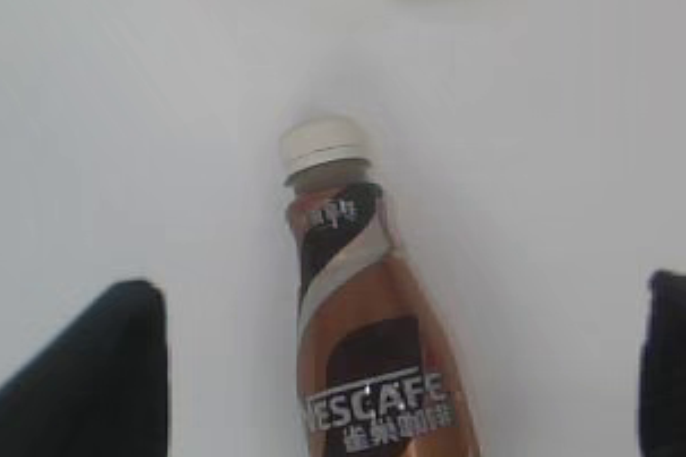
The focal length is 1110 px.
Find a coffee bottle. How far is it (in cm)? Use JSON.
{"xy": [383, 410], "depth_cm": 37.0}
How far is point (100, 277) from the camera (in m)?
0.432
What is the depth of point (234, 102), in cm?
44.2
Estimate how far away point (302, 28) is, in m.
0.447
